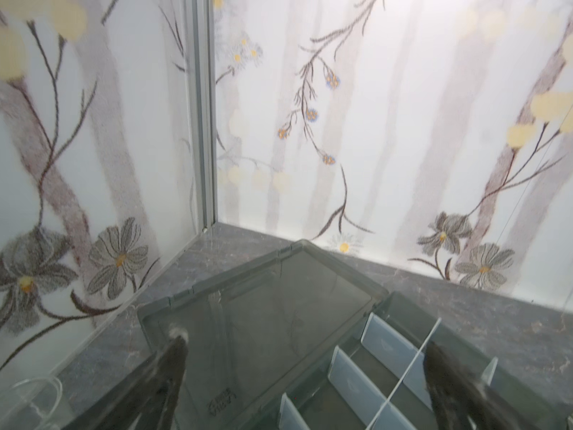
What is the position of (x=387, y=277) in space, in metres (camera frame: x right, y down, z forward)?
(0.189, 0.109, 0.436)

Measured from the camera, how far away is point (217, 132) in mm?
490

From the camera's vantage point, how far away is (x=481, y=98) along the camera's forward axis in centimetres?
35.6

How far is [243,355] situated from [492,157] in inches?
18.90

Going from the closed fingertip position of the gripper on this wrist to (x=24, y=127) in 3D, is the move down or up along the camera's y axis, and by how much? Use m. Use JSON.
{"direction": "up", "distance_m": 0.126}

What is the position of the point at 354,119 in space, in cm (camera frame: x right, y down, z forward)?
(12.2, -15.9, 41.7)

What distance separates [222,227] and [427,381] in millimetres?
480

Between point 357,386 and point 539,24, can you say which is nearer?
point 357,386

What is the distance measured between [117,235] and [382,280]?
428 millimetres

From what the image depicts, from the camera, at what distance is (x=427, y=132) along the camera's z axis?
0.394 meters

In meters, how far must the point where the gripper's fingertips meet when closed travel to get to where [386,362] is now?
0.252

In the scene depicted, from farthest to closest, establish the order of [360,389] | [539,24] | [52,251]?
[539,24] > [52,251] > [360,389]

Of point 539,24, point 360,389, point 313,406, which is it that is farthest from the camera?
point 539,24

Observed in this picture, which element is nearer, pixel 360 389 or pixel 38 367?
pixel 360 389

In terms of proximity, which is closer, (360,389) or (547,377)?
(360,389)

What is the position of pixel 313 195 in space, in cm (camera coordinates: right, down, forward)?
(5.7, -3.9, 49.3)

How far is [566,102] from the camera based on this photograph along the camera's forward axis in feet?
1.084

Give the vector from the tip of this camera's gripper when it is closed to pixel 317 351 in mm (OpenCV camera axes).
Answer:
(34, 111, 208)

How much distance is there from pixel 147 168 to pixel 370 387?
1.294ft

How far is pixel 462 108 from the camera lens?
1.207 feet

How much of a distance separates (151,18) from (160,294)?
0.357 metres

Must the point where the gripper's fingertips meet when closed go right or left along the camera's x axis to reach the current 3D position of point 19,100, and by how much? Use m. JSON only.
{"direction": "left", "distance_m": 0.246}

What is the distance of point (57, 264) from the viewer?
29.3 cm

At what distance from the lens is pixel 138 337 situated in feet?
1.010

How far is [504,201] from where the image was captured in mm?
401

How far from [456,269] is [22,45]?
2.203 ft

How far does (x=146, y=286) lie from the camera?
15.29 inches
